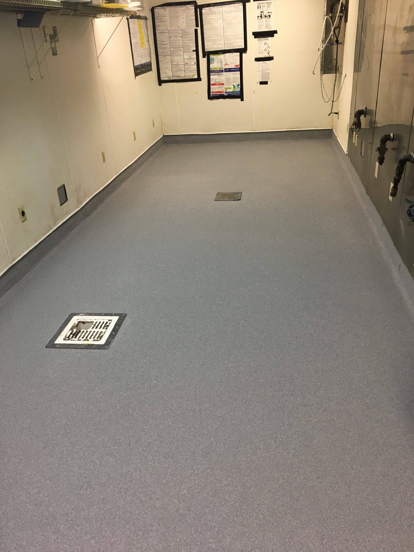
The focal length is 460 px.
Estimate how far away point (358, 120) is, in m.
4.463
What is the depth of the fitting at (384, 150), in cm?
342.4
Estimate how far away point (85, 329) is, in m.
2.821
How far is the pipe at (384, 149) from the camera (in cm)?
342.4
